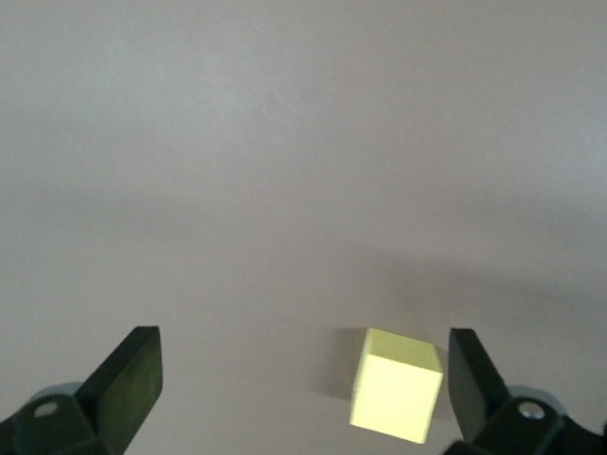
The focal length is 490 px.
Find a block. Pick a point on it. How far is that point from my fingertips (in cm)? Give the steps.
Where the fingertips would meet: pixel (304, 356), depth ≈ 16.4 cm
Block: pixel (399, 374), depth ≈ 39.3 cm
Ahead = object depth − fingertip depth = 39.3 − 16.4 = 22.9 cm
Right of the fingertips ≈ 6.3 cm
Down from the fingertips ≈ 10.2 cm
Straight-line distance = √(ahead² + right² + down²) = √(22.9² + 6.3² + 10.2²) = 25.8 cm
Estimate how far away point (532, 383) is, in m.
0.445
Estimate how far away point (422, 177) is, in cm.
44.3
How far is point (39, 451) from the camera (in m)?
0.089
